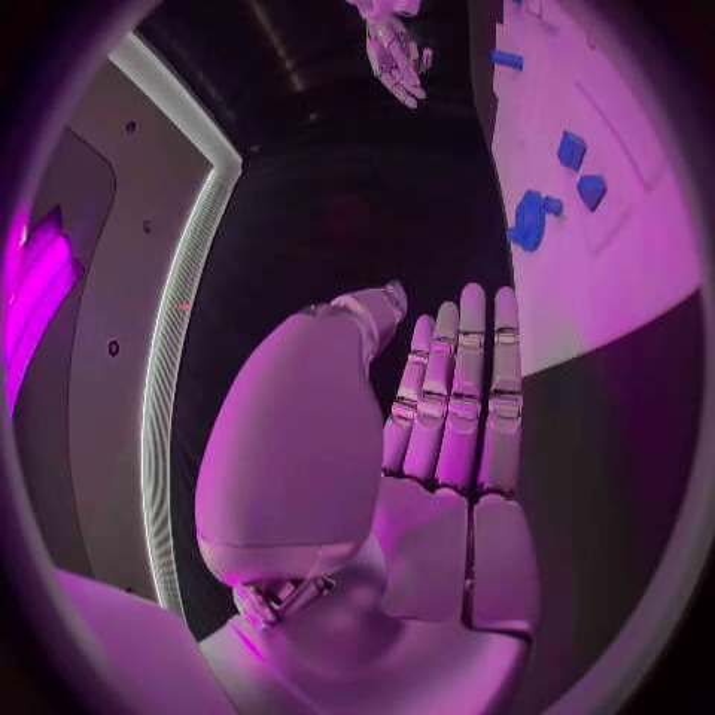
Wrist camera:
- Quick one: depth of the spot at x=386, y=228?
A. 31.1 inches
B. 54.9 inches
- A. 31.1 inches
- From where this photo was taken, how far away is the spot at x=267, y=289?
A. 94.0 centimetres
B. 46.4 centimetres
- A. 94.0 centimetres
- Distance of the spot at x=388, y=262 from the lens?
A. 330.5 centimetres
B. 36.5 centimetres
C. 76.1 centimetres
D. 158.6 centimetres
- C. 76.1 centimetres
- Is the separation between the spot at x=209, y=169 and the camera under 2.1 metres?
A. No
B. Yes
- B. Yes
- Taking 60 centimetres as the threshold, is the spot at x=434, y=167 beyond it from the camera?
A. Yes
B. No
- A. Yes
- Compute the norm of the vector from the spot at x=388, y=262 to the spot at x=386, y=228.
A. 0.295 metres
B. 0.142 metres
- B. 0.142 metres
